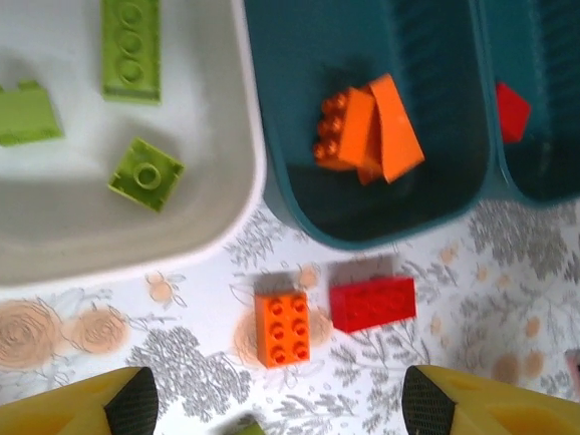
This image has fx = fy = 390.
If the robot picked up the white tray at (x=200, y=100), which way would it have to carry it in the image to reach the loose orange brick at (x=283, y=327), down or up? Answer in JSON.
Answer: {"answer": "down"}
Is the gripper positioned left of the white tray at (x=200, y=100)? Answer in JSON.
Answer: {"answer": false}
